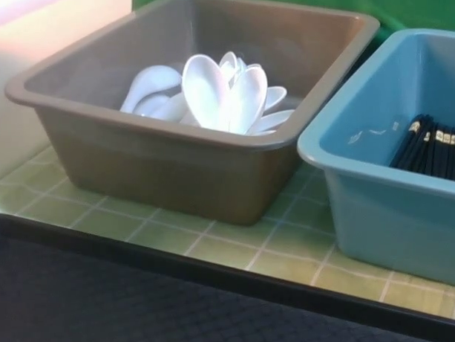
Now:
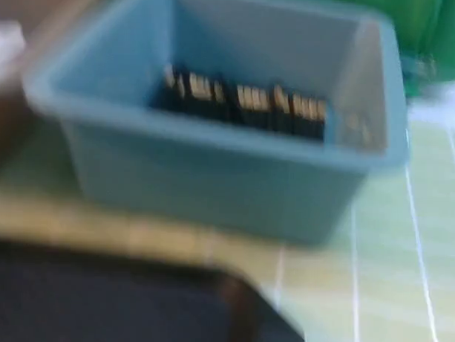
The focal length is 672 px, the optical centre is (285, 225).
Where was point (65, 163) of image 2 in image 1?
[321, 213]
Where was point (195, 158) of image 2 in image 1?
[451, 219]
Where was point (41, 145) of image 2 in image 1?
[300, 195]
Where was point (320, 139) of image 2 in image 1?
out of view
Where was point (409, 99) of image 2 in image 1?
out of view
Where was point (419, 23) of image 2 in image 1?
out of view
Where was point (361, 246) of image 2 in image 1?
out of view
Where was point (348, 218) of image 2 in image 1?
out of view
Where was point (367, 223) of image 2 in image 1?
out of view
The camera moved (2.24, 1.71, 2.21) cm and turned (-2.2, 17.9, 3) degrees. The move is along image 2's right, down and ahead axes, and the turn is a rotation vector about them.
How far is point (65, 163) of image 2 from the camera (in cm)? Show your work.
Same point in image 1: (321, 213)
Lens distortion: small
With the camera's turn undone = (321, 213) rotated by (2.2, -17.9, -3) degrees = (106, 190)
Disparity in x = 106 − 65 = 41 px
Pixels from centre = 106 − 285 = -179 px
Depth = (focal length × move right − pixels from centre × move ahead) / disparity = (672 × 2.24 − (-179) × 2.21) / 41 = (1505.28 − (-395.59)) / 41 = 1900.87 / 41 = 46.4 cm
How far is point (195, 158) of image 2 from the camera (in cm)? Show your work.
Same point in image 1: (451, 219)
Lens distortion: small
With the camera's turn undone = (451, 219) rotated by (2.2, -17.9, -3) degrees = (237, 190)
Disparity in x = 237 − 195 = 42 px
Pixels from centre = 237 − 285 = -48 px
Depth = (focal length × move right − pixels from centre × move ahead) / disparity = (672 × 2.24 − (-48) × 2.21) / 42 = (1505.28 − (-106.08)) / 42 = 1611.36 / 42 = 38.4 cm
